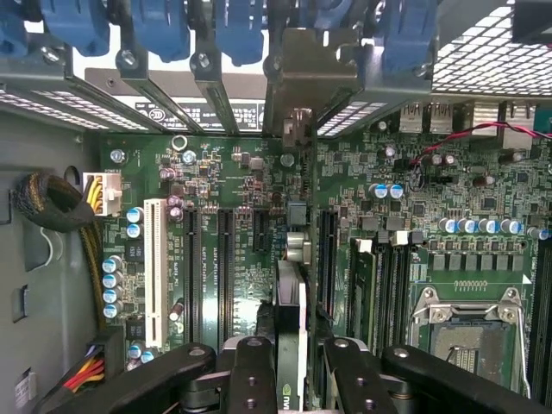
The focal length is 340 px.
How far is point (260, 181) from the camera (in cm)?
20.5
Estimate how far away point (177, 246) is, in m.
0.205
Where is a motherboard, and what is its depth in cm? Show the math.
Location: (420, 259)
Endpoints: (104, 242), (537, 266)
Span in the image = √((537 - 104)² + (266 - 242)²) = 434 px
Real span ≈ 27.4 cm
Depth = focal length · real span / span in the image = 340 · 27.4 / 434 = 21.5 cm
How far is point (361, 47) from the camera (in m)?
0.094
